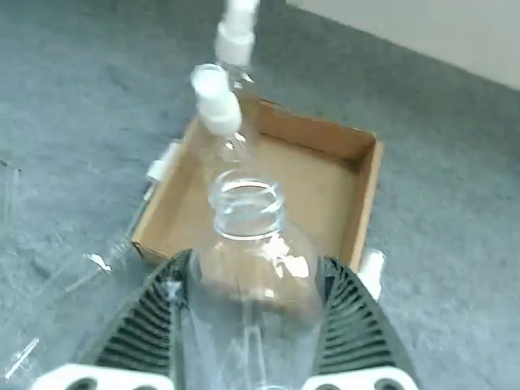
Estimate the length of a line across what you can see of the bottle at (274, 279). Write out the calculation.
Real span ~ 4.2 cm
Endpoints: (187, 279), (323, 279)
Apparent span = 323 - 187 = 136 px
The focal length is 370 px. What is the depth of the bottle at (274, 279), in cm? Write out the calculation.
Distance from the camera = focal length * real span / apparent span = 370 * 4.2 / 136 = 11.4 cm
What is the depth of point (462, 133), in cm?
36.4
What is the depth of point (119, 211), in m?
0.305
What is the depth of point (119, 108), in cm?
35.1
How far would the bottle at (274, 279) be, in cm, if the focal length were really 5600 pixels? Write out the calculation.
Distance from the camera = focal length * real span / apparent span = 5600 * 4.2 / 136 = 172.9 cm
